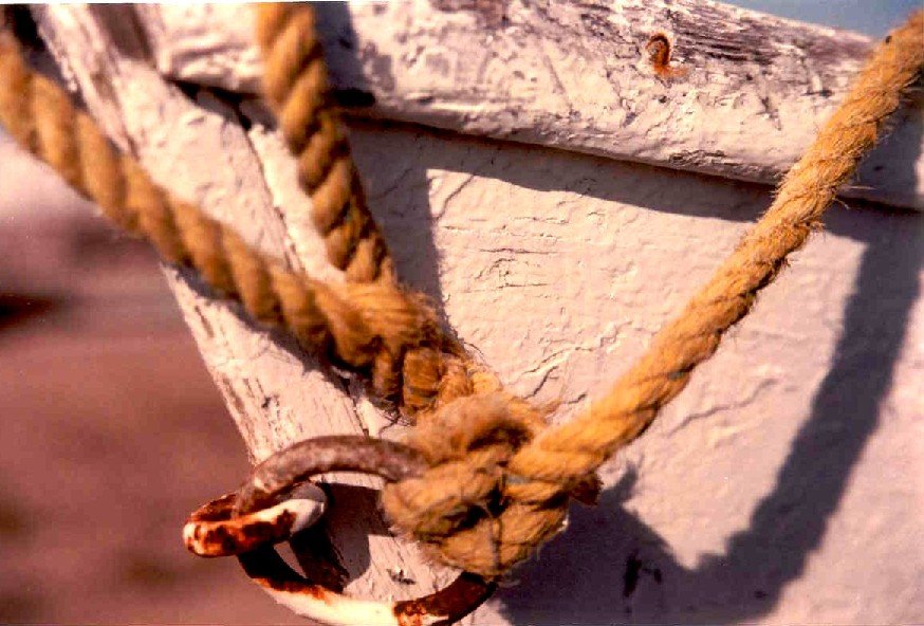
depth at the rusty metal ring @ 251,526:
324 millimeters
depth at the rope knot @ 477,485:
311 millimeters
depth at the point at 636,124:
352 millimeters
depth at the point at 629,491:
420 millimeters
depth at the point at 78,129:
281 millimeters
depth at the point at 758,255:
350 millimeters
